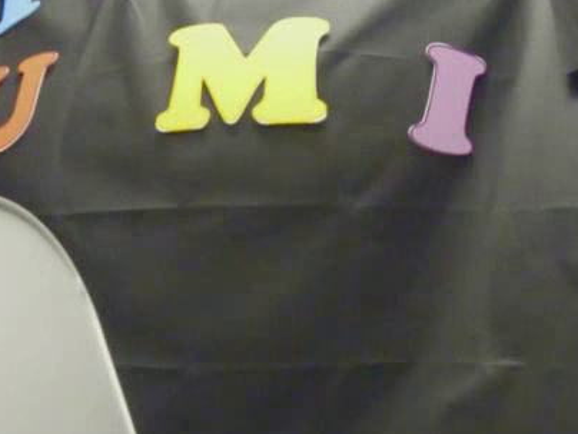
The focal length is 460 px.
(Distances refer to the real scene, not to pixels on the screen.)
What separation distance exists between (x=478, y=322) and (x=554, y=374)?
0.230 meters

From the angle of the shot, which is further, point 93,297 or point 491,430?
point 93,297

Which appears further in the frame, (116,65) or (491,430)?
(116,65)

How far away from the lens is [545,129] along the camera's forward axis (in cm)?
92.5

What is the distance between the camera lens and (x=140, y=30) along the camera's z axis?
1.118 metres

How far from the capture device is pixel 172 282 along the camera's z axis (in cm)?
105.8

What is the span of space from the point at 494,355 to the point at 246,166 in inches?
30.27

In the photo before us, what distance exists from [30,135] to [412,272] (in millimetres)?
1124

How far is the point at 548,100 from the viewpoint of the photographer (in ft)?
3.026

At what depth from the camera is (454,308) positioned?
988 millimetres

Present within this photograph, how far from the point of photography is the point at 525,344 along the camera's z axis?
0.914 metres

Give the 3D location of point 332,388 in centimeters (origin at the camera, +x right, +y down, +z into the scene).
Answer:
(9.3, 45.8, 101.0)

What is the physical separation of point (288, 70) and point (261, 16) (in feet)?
0.690

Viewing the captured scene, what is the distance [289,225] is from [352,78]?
42.5 centimetres

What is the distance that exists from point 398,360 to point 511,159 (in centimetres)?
60.7

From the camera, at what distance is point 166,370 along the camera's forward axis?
3.438 feet

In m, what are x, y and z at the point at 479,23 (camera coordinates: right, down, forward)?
(0.436, -0.598, 1.017)

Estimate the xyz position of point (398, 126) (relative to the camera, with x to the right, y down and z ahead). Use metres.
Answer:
(0.239, -0.245, 1.029)

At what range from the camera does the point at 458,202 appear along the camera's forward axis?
39.58 inches

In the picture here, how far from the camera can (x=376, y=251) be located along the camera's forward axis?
3.342ft
